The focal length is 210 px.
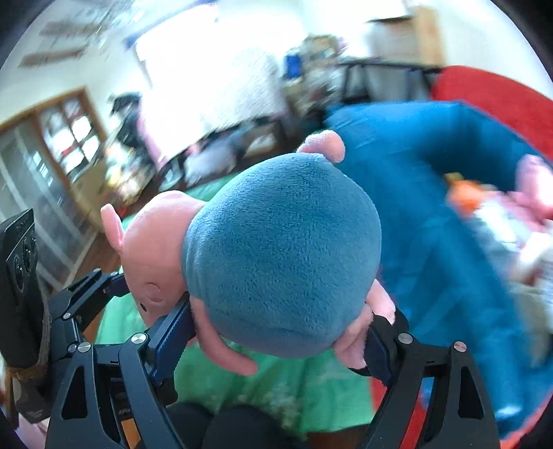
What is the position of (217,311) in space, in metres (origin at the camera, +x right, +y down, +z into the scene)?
(-0.026, 0.036, 0.091)

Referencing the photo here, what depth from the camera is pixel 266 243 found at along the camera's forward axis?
0.272ft

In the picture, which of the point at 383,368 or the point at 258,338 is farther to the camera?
the point at 258,338

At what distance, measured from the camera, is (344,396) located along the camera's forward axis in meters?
0.29

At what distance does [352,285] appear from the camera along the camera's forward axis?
0.08m

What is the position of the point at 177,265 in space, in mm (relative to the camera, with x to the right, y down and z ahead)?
(-55, 18, 113)

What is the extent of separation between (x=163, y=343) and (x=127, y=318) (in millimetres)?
606

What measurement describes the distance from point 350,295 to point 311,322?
19 mm

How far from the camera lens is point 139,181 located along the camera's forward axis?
216.6 centimetres

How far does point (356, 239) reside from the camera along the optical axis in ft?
0.27

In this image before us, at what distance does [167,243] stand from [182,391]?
40.6 cm

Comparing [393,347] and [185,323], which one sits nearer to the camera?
[393,347]

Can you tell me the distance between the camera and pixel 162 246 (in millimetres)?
112

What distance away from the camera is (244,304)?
85 mm

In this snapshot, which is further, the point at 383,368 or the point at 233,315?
the point at 233,315

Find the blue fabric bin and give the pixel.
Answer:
(432, 193)

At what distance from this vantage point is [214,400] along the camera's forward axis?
0.31 metres
